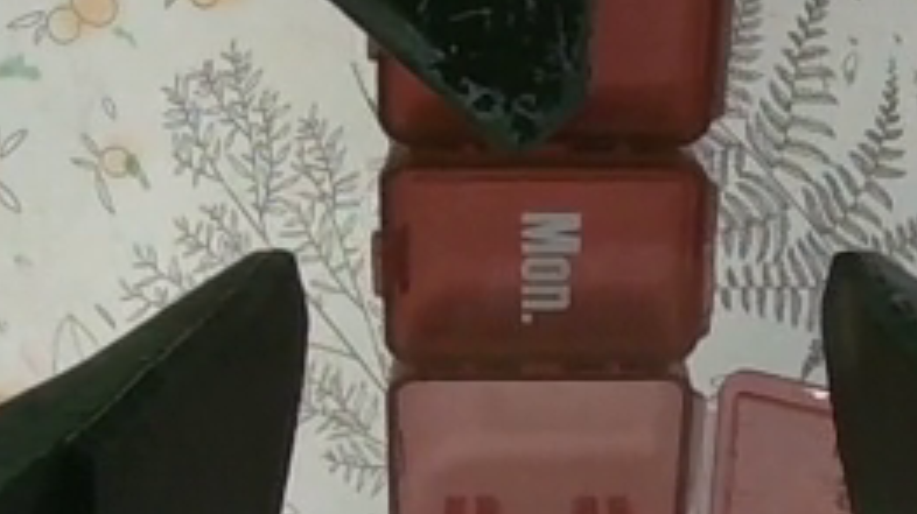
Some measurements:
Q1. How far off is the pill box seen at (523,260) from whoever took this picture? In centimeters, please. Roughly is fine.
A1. The distance from the camera to the pill box seen at (523,260) is 16 cm.

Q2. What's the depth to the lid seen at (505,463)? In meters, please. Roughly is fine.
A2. The estimated depth of the lid seen at (505,463) from the camera is 0.17 m.

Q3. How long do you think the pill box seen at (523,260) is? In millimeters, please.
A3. The actual length of the pill box seen at (523,260) is close to 40 mm.

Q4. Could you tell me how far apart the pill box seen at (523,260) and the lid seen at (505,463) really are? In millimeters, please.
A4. Taking depth into account, the pill box seen at (523,260) and the lid seen at (505,463) are 29 mm apart.

